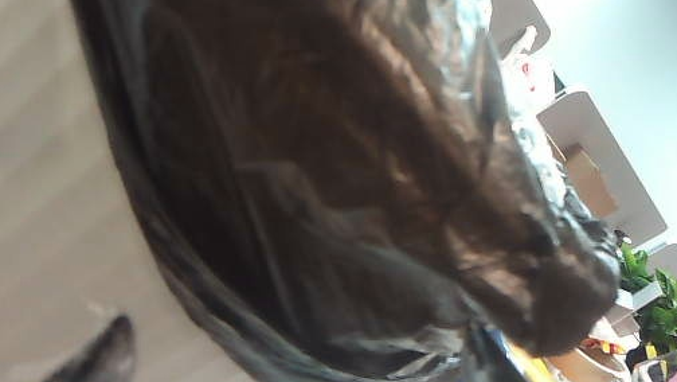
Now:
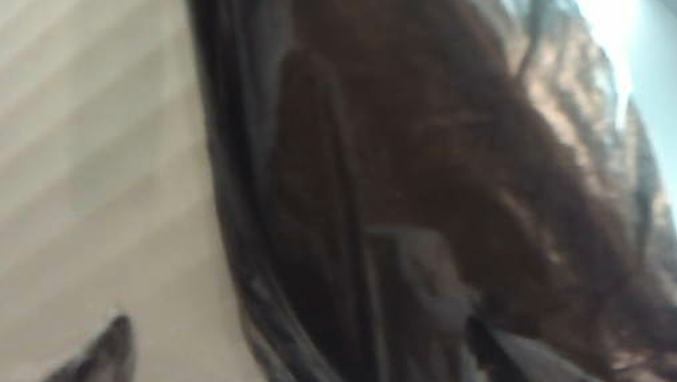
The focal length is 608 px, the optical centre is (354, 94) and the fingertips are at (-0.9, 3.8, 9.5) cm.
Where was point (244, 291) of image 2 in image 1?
[148, 233]
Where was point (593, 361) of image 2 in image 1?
[444, 264]
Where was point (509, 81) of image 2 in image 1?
[343, 22]
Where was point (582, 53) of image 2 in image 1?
out of view
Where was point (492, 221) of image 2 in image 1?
[340, 149]
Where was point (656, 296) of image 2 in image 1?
[500, 204]
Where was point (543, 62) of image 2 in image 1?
[376, 3]
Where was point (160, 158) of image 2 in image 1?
[64, 118]
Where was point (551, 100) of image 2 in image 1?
[385, 36]
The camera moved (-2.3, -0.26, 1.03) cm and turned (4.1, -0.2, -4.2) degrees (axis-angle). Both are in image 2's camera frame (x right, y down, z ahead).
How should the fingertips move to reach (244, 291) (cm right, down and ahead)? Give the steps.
Match in image 1: (148, 233)
Lens distortion: small
Without the rotation = (148, 233) rotated by (-4.1, 0.2, 4.2) degrees = (135, 264)
Shift in x = 135 - 244 = -109 px
Pixels from centre = 135 - 354 = -219 px
Depth = (focal length * move right - pixels from centre * move ahead) / shift = (608 * (-2.3) - (-219) * 1.03) / (-109) = (-1398.4 - (-225.57)) / (-109) = -1172.83 / (-109) = 10.8 cm
Right of the camera = (x - centre x) * depth / focal length = (244 - 354) * 10.8 / 608 = -2.0 cm
Down from the camera = (y - centre y) * depth / focal length = (291 - 94) * 10.8 / 608 = 3.5 cm
From the fingertips = (right, down, depth) - fingertips = (-2.0, 3.5, 10.8) - (-0.9, 3.8, 9.5) = (-1.1, -0.3, 1.3) cm
Is that point where the fingertips would close? maybe
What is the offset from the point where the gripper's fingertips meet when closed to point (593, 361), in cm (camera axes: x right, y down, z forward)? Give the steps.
Match in image 1: (444, 264)
Lens distortion: small
Without the rotation = (444, 264) rotated by (-4.1, 0.2, 4.2) degrees = (434, 318)
Shift in x = 434 - 593 = -159 px
Pixels from centre = 434 - 354 = 80 px
Depth = (focal length * move right - pixels from centre * move ahead) / shift = (608 * (-2.3) - 80 * 1.03) / (-159) = (-1398.4 - 82.4) / (-159) = -1480.8 / (-159) = 9.3 cm
Right of the camera = (x - centre x) * depth / focal length = (593 - 354) * 9.3 / 608 = 3.7 cm
Down from the camera = (y - centre y) * depth / focal length = (361 - 94) * 9.3 / 608 = 4.1 cm
From the fingertips = (right, down, depth) - fingertips = (3.7, 4.1, 9.3) - (-0.9, 3.8, 9.5) = (4.6, 0.3, -0.2) cm
Is that point where the fingertips would close? maybe
